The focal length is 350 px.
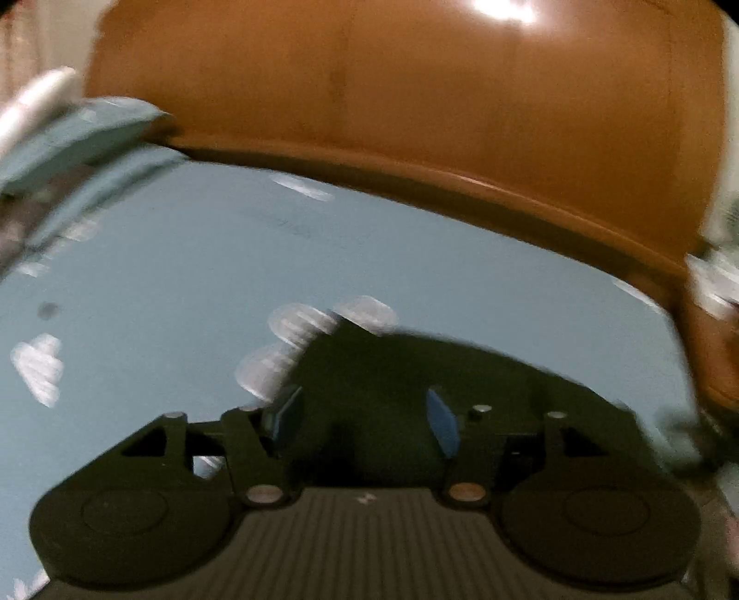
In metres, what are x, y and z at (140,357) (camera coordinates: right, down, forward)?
(-0.169, 0.036, 0.217)

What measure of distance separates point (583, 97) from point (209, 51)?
613 mm

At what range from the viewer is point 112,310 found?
0.24 metres

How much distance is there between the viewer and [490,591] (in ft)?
0.11

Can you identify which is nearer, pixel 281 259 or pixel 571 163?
pixel 281 259

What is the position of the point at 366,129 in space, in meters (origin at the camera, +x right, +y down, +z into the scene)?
(0.002, -0.265, 0.455)

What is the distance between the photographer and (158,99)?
0.53m

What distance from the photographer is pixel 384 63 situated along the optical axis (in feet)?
1.27

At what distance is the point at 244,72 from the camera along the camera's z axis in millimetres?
456

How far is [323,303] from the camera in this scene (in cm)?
26.9

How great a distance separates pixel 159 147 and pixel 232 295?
0.40m

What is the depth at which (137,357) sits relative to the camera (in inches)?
8.50

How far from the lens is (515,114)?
370mm

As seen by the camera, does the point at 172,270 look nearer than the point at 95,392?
No

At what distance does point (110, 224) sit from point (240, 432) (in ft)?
1.24

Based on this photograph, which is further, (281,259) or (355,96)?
(355,96)

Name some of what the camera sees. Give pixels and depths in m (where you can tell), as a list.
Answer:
- dark garment [439,382]
- bed sheet [231,258]: 0.295 m
- wooden headboard [415,92]: 0.401 m

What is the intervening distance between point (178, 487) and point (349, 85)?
1.706ft
